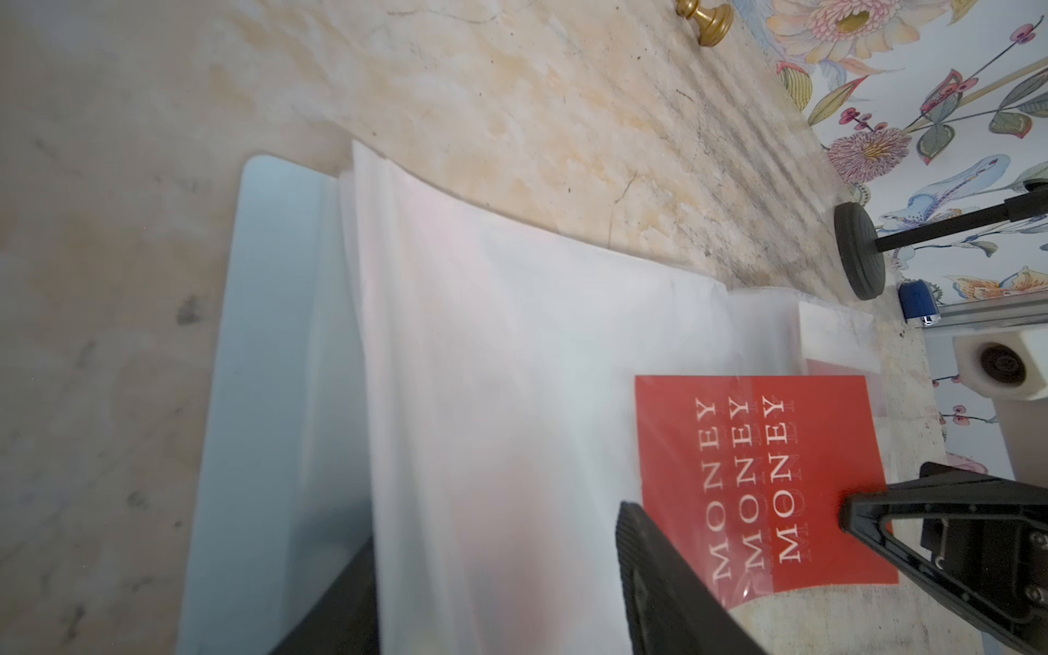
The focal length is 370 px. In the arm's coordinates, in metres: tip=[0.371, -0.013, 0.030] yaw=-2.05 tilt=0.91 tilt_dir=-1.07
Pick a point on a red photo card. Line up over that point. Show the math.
Red photo card: pixel (758, 451)
Going straight down, the gripper lands at: (477, 510)
Gap right in the image ≈ 0.121 m
Gap up in the image ≈ 0.012 m
Image right, in the arm's axes = (cos(yaw), sin(yaw)) = (cos(-2.05), sin(-2.05)) = (-0.461, -0.887)
Image up, in the arm's axes = (-sin(yaw), cos(yaw)) = (0.887, -0.461)
Move = gap right · image right + gap up · image up = 0.121 · (-0.461, -0.887) + 0.012 · (0.887, -0.461) = (-0.045, -0.113) m
Goal = tip + move = (0.371, -0.013) + (-0.045, -0.113) = (0.326, -0.126) m
Length of the move = √((-0.045)² + (-0.113)²) = 0.122 m
Lined up before the move (within 0.02 m)? 0.122 ≥ 0.02, so no
